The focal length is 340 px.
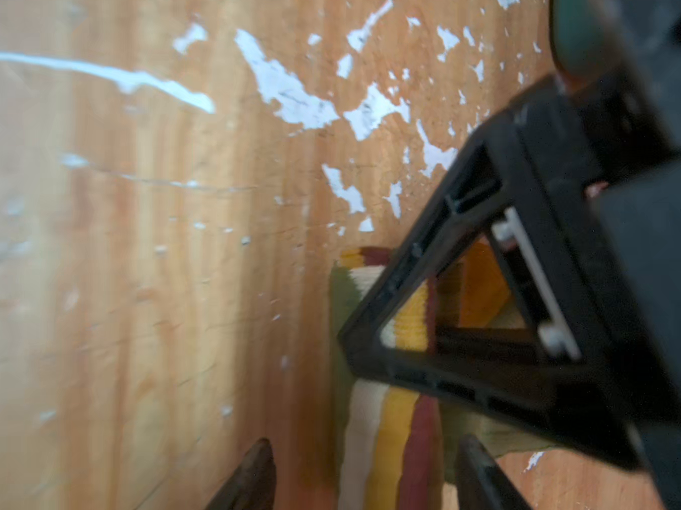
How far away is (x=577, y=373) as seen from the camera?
0.059 meters

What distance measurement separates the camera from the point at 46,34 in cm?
8.9

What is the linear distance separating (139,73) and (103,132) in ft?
0.060

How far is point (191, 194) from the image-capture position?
0.347 feet

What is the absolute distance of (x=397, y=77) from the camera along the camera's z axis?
140 mm

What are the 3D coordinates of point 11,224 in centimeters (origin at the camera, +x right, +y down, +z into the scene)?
(-7.8, -0.7, 8.8)

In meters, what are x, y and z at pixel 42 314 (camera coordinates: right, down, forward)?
(-0.074, 0.014, 0.091)

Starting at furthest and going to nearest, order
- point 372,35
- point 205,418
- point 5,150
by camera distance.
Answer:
point 372,35, point 205,418, point 5,150

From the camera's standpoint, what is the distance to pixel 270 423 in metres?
0.120

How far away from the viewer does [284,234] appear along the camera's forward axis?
0.393 feet

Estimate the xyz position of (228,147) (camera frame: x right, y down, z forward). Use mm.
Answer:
(-35, -31, 110)

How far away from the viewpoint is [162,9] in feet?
0.329

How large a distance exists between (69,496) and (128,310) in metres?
0.047

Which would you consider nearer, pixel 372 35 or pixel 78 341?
pixel 78 341

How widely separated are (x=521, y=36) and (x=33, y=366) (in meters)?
0.241

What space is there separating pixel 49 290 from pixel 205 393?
0.158 feet

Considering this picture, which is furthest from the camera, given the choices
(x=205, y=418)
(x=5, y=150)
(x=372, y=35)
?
(x=372, y=35)

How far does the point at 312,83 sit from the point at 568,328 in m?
0.107

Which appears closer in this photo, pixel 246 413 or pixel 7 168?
pixel 7 168

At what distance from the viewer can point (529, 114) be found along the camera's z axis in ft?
0.191

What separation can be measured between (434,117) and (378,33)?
4.0 cm

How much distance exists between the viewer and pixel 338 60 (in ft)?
0.418

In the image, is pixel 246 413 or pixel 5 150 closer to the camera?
pixel 5 150
